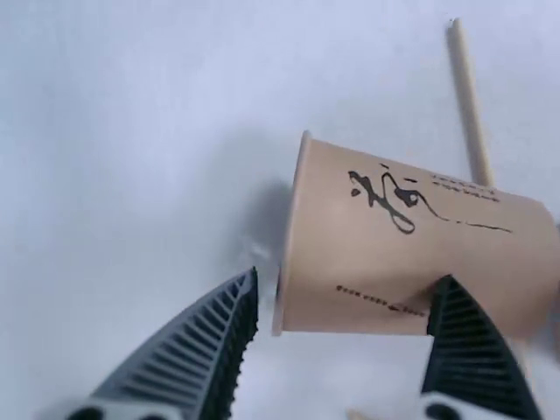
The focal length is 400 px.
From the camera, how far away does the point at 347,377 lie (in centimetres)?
16.2

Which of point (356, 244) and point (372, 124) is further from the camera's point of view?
point (372, 124)

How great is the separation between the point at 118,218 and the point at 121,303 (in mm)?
36

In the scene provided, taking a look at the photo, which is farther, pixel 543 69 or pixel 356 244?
pixel 543 69

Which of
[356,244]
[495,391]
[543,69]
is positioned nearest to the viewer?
[495,391]

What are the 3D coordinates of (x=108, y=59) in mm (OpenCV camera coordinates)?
(-69, -62, 169)

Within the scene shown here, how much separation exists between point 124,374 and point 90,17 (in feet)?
0.493

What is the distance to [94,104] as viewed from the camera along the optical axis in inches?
6.68

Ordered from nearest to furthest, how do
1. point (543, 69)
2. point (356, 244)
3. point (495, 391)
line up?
1. point (495, 391)
2. point (356, 244)
3. point (543, 69)

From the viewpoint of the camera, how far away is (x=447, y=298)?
0.365 feet

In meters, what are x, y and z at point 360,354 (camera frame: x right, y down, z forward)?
(0.037, 0.061, 0.162)

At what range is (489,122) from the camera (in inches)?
6.28

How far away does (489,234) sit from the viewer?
127 mm

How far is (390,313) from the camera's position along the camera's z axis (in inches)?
4.90

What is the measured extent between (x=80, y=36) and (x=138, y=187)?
7.0cm

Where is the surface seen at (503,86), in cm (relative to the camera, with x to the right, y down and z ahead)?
(9.2, -4.7, 15.8)

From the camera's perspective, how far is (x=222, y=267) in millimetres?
167

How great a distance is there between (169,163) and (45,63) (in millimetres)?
70

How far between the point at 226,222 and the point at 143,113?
5.8 centimetres

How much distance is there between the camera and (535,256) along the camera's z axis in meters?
0.130

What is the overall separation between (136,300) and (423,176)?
0.408ft

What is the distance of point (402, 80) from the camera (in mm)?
160
